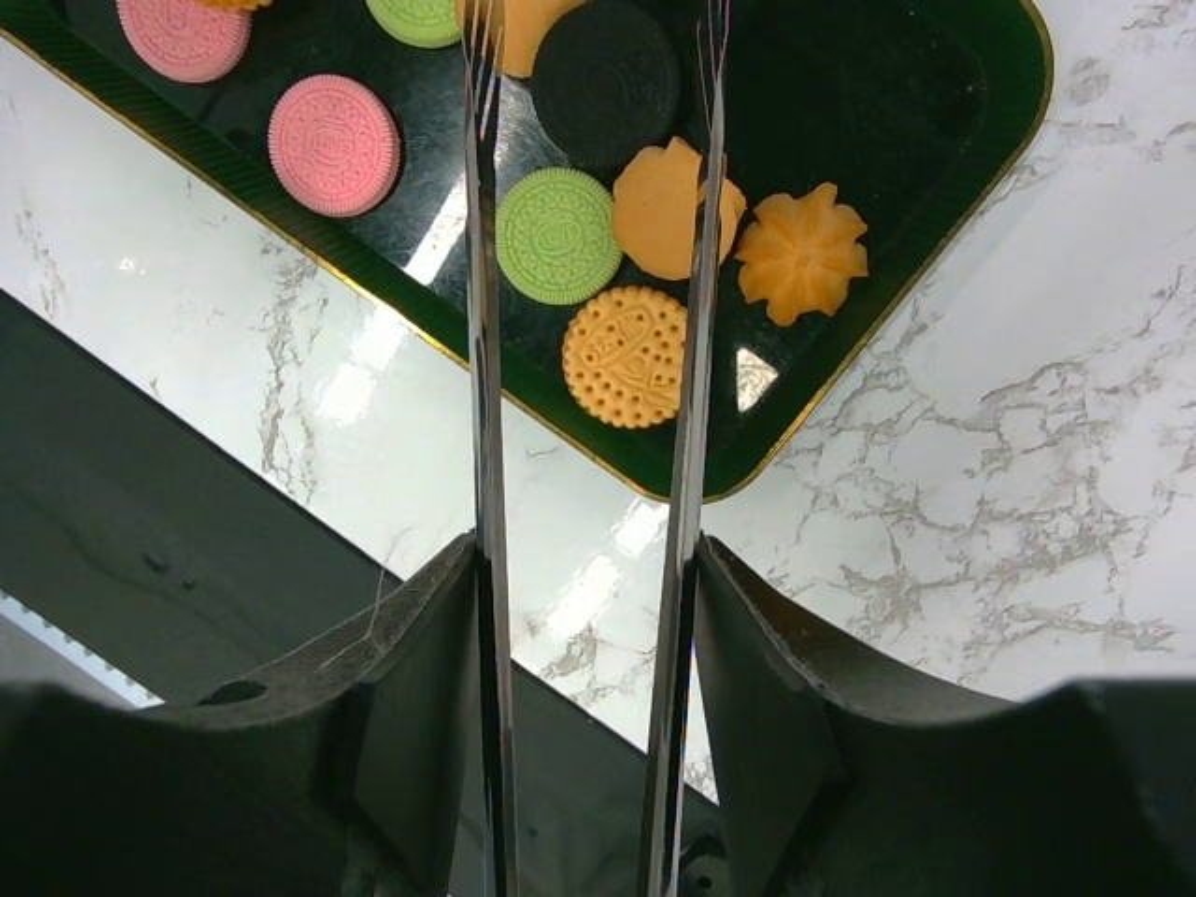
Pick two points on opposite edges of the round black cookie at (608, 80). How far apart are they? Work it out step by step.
Real size ≈ 4.4 cm
Edge pixels: (542, 123), (669, 41)
Size in pixels = √((669 - 542)² + (123 - 41)²) = 151 px
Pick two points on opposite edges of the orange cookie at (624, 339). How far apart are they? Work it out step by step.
Real size ≈ 4.6 cm
Edge pixels: (624, 288), (624, 427)
Size in pixels = 427 - 288 = 139 px
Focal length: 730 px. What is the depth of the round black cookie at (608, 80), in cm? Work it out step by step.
Distance = focal length × real size / size in pixels = 730 × 4.4 / 151 = 21.3 cm
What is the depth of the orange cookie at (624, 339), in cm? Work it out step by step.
Distance = focal length × real size / size in pixels = 730 × 4.6 / 139 = 24.2 cm
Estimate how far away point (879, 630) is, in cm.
27.6
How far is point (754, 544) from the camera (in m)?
0.27
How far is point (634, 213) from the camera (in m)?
0.23
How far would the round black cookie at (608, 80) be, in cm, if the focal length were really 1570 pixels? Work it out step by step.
Distance = focal length × real size / size in pixels = 1570 × 4.4 / 151 = 45.7 cm
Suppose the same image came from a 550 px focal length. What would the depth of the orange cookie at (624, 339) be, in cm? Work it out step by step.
Distance = focal length × real size / size in pixels = 550 × 4.6 / 139 = 18.2 cm
